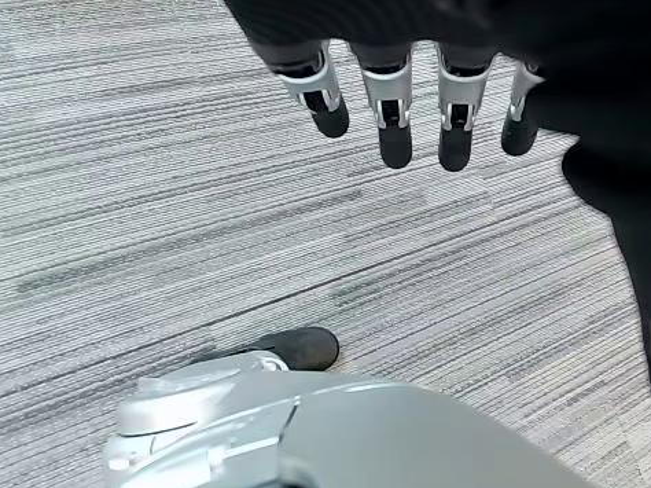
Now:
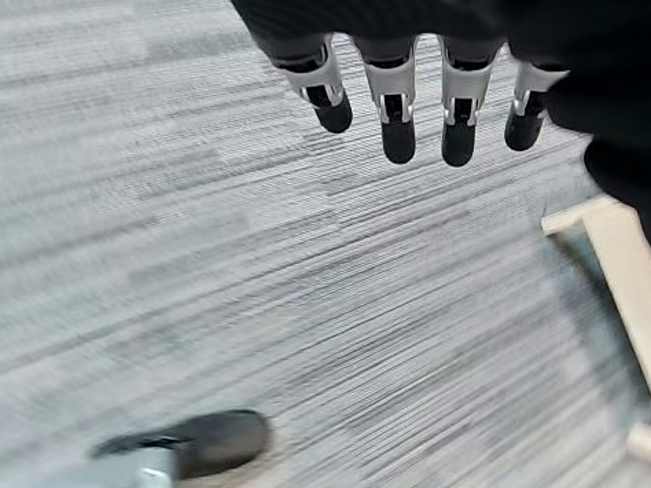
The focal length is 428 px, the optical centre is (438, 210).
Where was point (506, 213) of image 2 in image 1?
hidden
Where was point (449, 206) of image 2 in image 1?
hidden
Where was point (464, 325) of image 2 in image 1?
[600, 283]
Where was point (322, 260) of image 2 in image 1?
[494, 219]
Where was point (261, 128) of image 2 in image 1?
hidden
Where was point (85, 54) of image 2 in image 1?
hidden
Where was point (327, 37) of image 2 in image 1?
on the gripper
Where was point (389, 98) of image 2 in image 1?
on the gripper
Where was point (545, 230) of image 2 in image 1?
out of view
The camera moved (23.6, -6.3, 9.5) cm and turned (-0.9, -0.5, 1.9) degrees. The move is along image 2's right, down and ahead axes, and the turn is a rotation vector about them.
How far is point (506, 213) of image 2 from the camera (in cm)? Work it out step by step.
Same point in image 1: hidden, so can't triangulate
Depth ≈ 66.3 cm
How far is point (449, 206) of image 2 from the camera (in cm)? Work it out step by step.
Same point in image 1: hidden, so can't triangulate
Depth ≈ 62.6 cm
